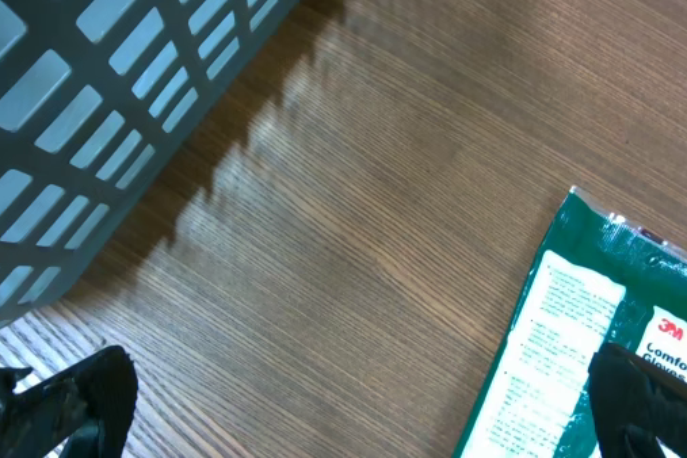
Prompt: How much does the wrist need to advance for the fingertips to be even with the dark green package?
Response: 149 millimetres

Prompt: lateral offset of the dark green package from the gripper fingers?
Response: Right: 154 millimetres

